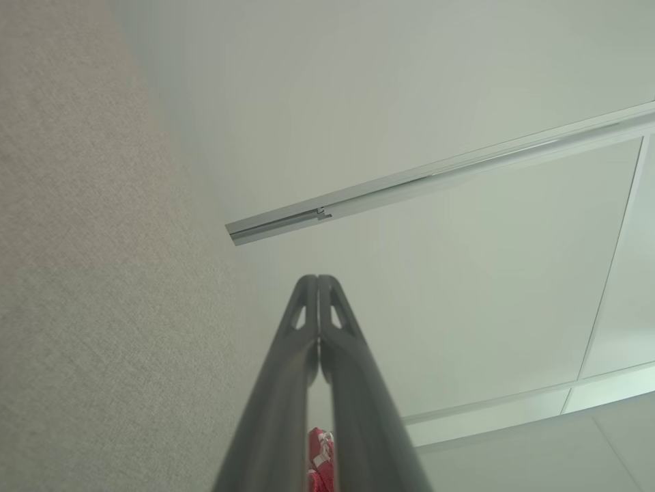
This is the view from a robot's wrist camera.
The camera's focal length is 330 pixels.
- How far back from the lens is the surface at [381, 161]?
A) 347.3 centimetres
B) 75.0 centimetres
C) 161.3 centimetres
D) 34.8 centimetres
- B
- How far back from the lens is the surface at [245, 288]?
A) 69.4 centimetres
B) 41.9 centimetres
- B
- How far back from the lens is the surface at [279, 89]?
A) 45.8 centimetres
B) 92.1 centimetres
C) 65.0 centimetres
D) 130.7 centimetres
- C
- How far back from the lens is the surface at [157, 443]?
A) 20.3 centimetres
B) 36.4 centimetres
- A
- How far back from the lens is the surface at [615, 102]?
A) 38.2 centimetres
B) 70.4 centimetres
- B
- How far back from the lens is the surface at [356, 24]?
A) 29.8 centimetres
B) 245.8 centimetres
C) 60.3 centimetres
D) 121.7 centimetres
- C
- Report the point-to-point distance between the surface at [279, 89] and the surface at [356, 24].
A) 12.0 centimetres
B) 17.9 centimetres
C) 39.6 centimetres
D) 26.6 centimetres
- B
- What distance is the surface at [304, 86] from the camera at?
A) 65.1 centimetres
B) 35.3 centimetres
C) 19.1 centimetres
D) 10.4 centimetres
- A
